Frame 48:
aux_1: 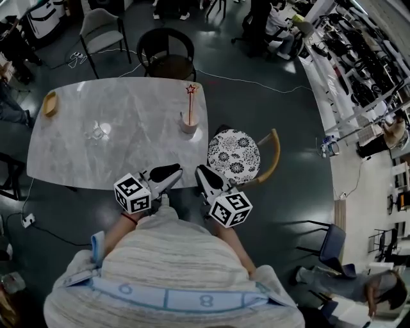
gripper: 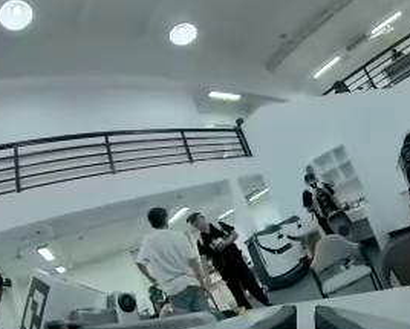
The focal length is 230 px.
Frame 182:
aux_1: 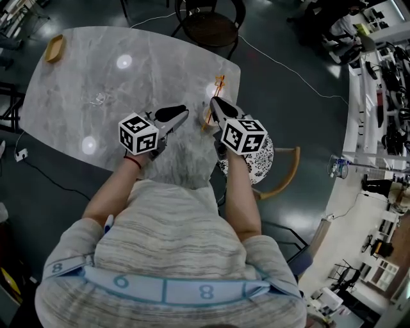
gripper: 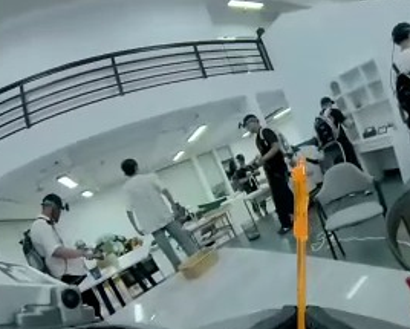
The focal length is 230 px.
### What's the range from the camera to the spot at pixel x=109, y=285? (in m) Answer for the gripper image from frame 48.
5.78 meters

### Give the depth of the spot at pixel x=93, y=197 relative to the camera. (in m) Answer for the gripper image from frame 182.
6.12 meters

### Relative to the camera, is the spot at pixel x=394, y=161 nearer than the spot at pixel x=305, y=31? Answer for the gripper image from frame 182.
Yes

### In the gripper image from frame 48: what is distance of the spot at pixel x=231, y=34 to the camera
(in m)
5.87 meters

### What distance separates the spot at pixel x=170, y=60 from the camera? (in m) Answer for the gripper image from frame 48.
5.74 meters

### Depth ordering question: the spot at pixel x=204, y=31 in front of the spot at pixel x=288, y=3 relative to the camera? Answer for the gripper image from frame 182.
Yes

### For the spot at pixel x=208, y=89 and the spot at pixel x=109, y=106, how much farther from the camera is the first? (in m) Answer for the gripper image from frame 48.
1.27 meters

